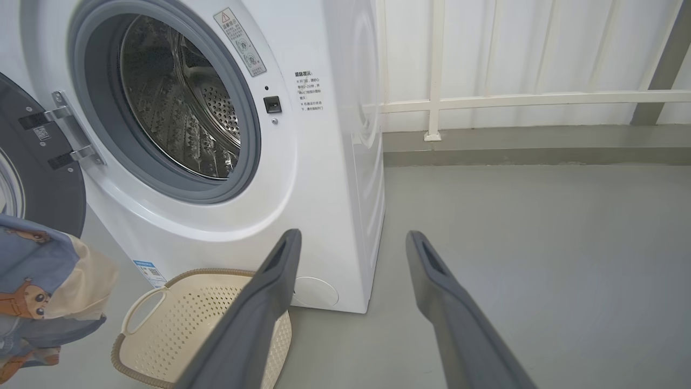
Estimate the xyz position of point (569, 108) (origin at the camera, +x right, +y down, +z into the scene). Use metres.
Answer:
(0.938, -0.353, 1.070)

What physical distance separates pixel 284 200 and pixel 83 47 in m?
0.385

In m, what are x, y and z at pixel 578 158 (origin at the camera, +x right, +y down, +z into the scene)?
(0.864, -0.129, 0.948)

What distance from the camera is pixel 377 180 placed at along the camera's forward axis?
674 millimetres

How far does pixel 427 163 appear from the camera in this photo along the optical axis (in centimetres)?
109.7

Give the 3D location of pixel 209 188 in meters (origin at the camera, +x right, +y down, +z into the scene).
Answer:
(-0.256, -0.009, 0.500)

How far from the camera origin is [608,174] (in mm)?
879

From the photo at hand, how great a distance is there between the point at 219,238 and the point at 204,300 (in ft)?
0.622

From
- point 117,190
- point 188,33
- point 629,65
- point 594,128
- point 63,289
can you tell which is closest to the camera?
point 63,289

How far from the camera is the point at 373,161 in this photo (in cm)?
60.8

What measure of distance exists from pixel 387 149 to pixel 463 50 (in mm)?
457

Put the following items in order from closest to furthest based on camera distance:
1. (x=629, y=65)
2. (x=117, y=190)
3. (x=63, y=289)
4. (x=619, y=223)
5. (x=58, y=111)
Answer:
(x=63, y=289) → (x=58, y=111) → (x=117, y=190) → (x=619, y=223) → (x=629, y=65)

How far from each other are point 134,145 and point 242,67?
0.325 metres

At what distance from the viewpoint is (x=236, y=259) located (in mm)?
550

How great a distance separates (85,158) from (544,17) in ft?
4.435

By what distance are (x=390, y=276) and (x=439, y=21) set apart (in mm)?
855

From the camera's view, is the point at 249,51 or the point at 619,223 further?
the point at 619,223

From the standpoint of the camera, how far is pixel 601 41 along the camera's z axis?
0.873m

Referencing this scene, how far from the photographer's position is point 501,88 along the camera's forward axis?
1018mm

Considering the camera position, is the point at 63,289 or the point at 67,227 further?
the point at 67,227

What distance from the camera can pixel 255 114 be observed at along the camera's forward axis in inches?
15.24

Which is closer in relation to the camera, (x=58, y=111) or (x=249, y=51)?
(x=249, y=51)

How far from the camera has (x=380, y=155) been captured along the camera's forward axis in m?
0.700
